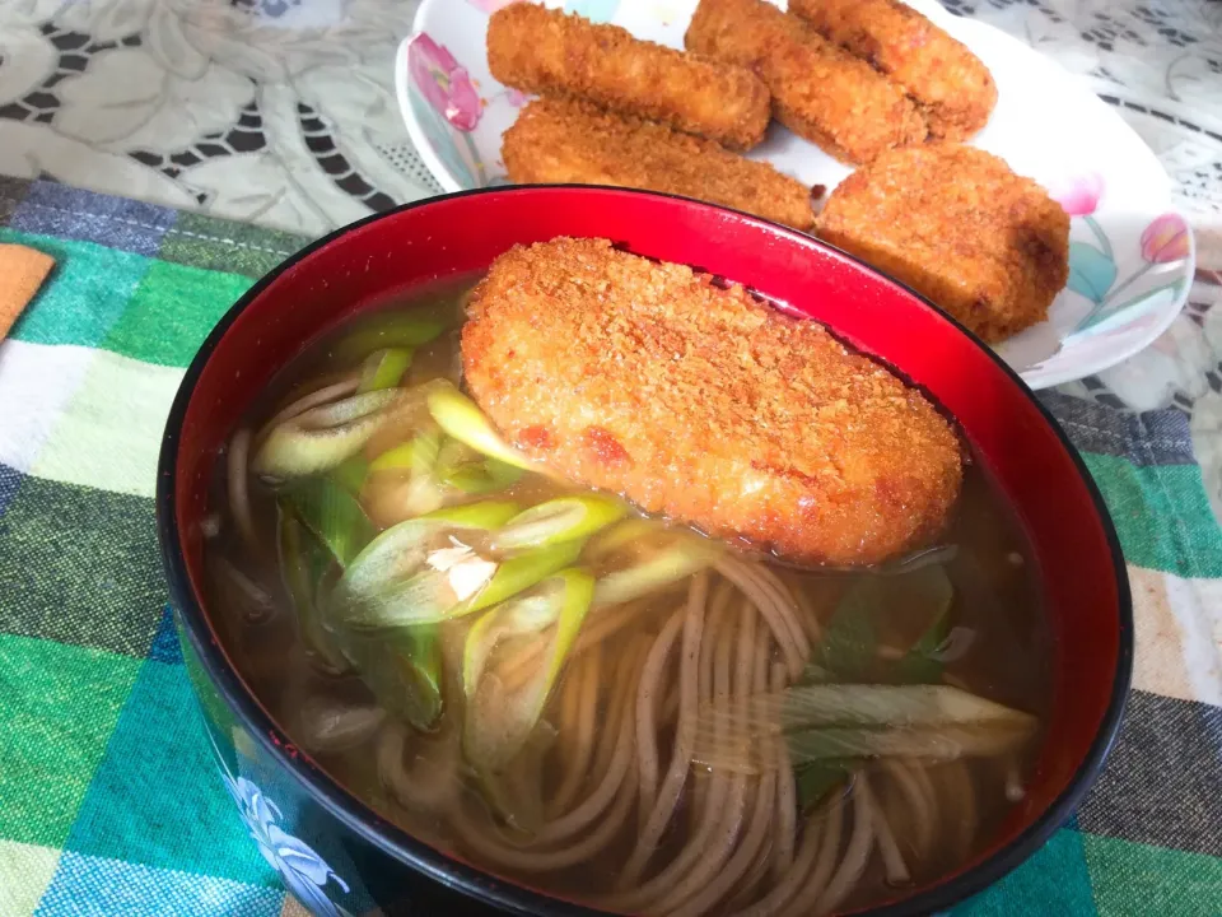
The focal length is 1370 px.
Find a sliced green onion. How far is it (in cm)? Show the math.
Position in the image: (858, 725)
Edges: (698, 730), (1034, 720)
Size in the image = √((1034 - 698)² + (730 - 720)²) = 336 px
Physical size ≈ 4.8 cm
Distance = focal length × physical size / size in the image = 1370 × 4.8 / 336 = 19.6 cm
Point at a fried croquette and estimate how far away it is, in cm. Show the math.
Position in the image: (707, 403)
Edges: (470, 307), (951, 506)
Size in the image = √((951 - 470)² + (506 - 307)²) = 521 px
Physical size ≈ 8.6 cm
Distance = focal length × physical size / size in the image = 1370 × 8.6 / 521 = 22.6 cm
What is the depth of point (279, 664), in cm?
18.9
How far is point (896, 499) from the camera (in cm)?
22.1
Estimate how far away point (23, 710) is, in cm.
20.9
